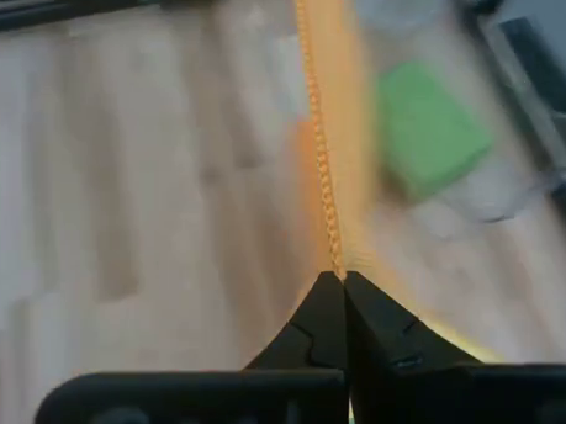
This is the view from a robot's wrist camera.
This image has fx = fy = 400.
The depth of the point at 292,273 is 44.0 cm.
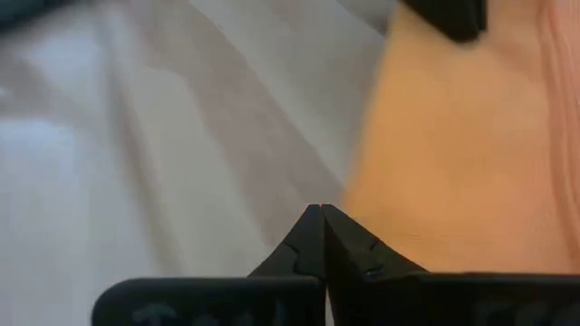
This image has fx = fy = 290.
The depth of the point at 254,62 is 21.1 cm.
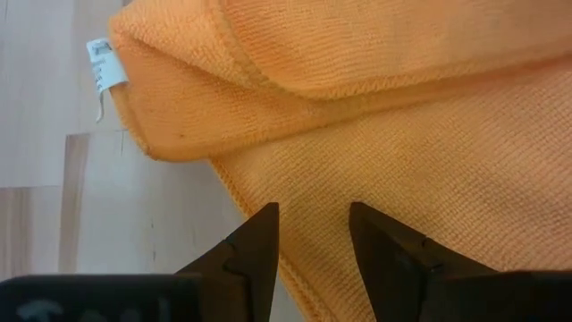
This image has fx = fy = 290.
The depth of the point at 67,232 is 14.2 cm.
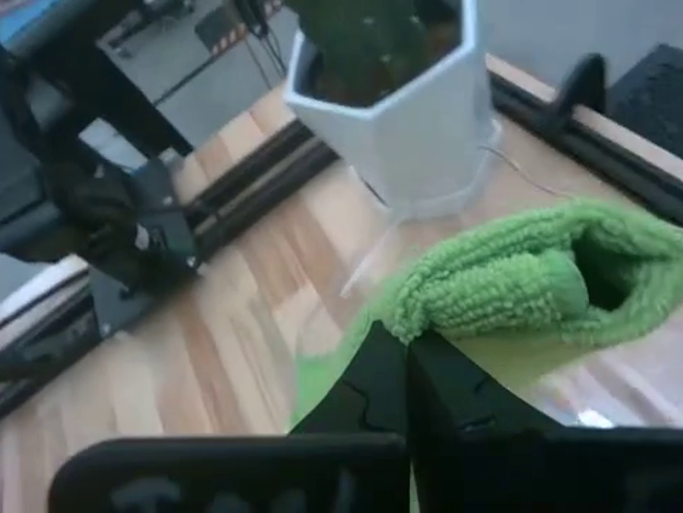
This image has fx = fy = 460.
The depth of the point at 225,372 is 39.6 cm.
